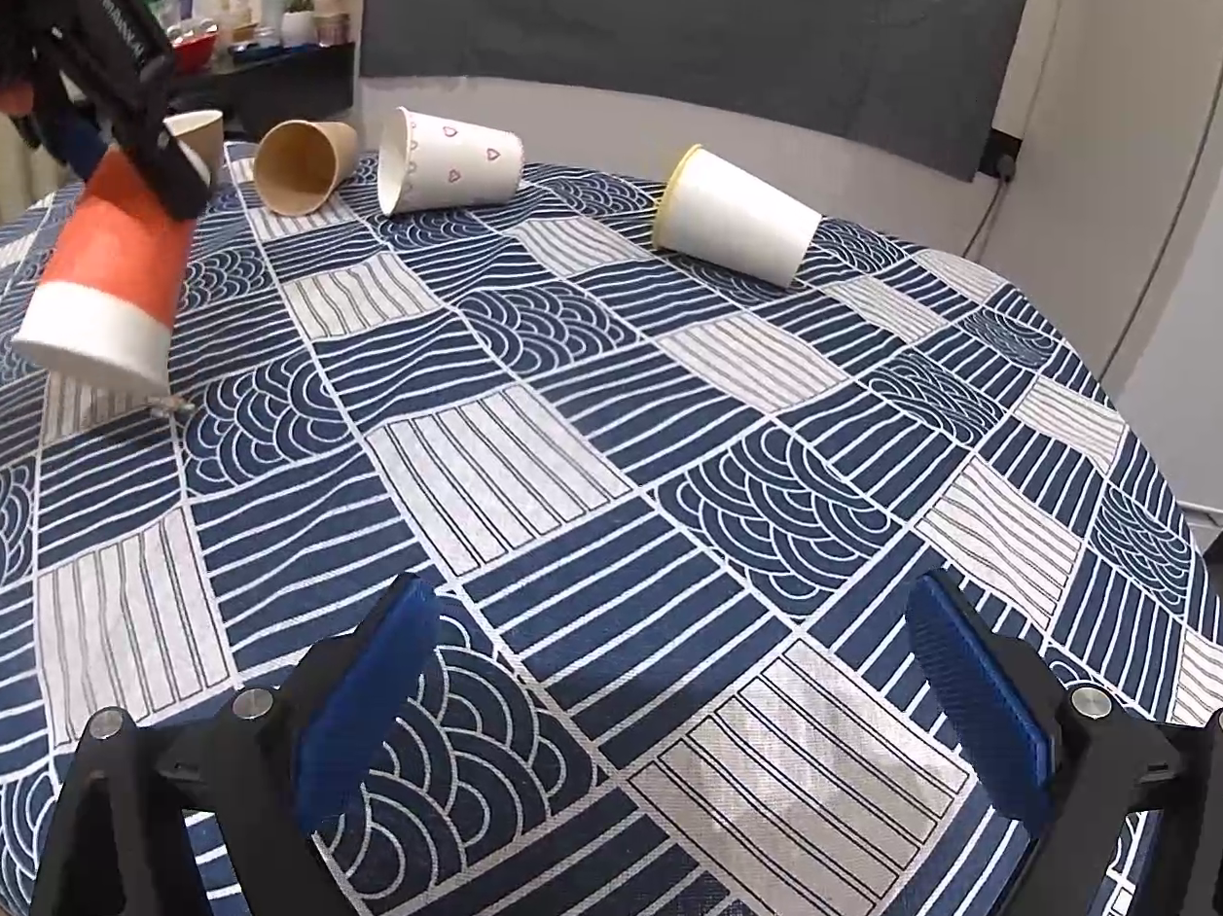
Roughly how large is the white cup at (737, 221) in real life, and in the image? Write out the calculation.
True span ≈ 9.0 cm
Edges: (666, 190), (805, 252)
Span in the image = √((805 − 666)² + (252 − 190)²) = 152 px
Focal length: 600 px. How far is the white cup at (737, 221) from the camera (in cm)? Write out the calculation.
Depth = focal length × true span / span in the image = 600 × 9.0 / 152 = 35.5 cm
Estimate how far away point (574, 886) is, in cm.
10.4
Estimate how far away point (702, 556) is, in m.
0.193
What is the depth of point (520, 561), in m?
0.178
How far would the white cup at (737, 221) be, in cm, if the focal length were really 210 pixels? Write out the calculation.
Depth = focal length × true span / span in the image = 210 × 9.0 / 152 = 12.4 cm
